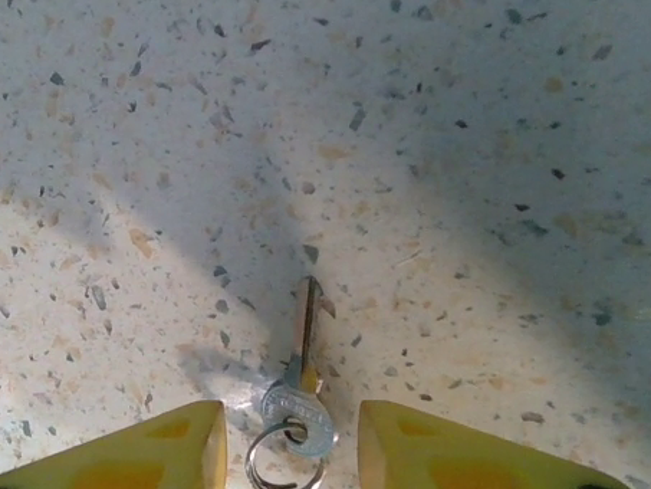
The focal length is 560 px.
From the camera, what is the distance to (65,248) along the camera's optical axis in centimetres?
11.1

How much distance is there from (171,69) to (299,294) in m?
0.05

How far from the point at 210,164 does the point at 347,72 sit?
0.095 feet

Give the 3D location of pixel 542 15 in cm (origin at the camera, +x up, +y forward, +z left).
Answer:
(3.3, 8.1, -3.1)

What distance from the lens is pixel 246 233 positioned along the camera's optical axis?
0.10m

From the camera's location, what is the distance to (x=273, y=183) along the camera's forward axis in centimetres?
9.7

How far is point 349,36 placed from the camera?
88 millimetres

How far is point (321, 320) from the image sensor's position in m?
0.10

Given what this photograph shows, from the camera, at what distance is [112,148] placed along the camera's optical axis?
10.3 centimetres

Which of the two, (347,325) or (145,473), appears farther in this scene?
(347,325)

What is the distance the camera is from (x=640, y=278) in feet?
0.29

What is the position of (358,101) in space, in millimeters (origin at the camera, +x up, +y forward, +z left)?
(23, 90, -5)

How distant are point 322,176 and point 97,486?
0.186ft

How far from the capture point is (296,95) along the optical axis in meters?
0.09

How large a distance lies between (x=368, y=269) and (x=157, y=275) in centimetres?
4.1

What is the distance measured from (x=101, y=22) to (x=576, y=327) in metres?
0.10

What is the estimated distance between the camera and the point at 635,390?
92mm

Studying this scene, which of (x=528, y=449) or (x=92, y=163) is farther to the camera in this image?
(x=92, y=163)

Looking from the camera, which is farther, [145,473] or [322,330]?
[322,330]

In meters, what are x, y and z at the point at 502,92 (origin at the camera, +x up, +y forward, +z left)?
(0.023, 0.085, -0.026)
